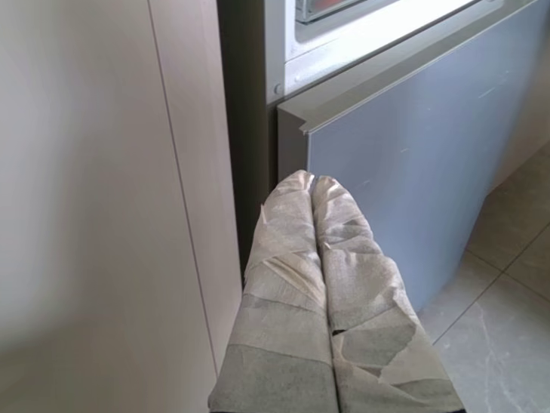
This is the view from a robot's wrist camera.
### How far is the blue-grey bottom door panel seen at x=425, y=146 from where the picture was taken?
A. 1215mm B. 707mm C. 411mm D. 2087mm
B.

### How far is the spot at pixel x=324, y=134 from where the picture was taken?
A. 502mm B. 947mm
A.

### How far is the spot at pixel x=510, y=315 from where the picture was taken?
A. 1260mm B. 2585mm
A.

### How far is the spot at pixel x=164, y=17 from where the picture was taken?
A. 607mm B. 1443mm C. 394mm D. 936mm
C.

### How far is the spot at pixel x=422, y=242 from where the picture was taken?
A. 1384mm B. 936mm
B.

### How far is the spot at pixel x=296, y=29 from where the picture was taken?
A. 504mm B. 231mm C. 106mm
A.

